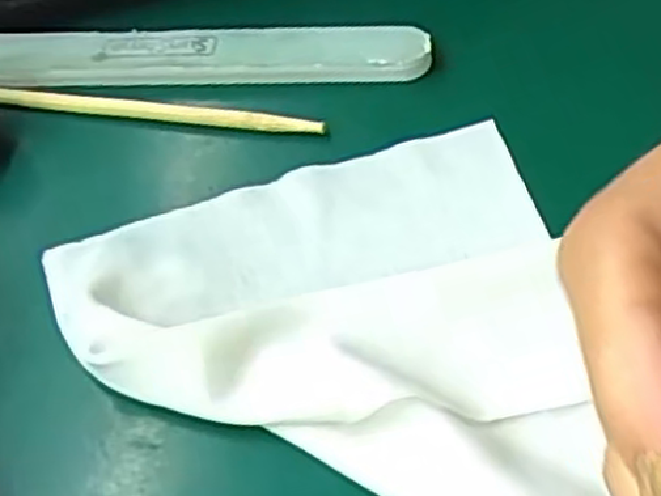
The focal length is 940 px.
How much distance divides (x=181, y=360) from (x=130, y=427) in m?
0.021

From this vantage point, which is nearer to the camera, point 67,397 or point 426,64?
point 67,397

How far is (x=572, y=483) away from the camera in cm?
20.4

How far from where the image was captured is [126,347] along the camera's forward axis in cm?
23.3

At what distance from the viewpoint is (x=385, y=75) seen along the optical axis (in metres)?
0.296

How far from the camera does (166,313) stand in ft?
0.828

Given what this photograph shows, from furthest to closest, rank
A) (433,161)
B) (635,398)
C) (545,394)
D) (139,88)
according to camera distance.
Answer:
(139,88)
(433,161)
(545,394)
(635,398)

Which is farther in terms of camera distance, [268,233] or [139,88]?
[139,88]

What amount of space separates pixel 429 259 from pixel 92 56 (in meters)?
0.138

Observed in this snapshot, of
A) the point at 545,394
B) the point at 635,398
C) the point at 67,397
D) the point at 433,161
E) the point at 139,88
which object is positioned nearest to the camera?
the point at 635,398

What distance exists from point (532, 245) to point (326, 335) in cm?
5.9

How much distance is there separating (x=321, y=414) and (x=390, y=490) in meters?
0.024

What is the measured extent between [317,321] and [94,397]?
5.7 centimetres

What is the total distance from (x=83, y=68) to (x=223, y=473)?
0.151 m

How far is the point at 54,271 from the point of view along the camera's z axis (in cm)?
26.6

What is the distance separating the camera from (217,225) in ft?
0.885

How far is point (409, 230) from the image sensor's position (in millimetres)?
256

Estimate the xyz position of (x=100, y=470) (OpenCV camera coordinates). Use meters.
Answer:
(-0.052, 0.051, 0.231)

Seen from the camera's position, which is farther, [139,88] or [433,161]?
[139,88]

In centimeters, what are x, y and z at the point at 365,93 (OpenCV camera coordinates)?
(1.2, -5.0, 30.2)

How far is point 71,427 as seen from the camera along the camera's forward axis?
24.0 centimetres

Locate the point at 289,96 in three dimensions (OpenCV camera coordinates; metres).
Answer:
(-0.013, -0.049, 0.306)

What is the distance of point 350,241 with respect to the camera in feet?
0.847
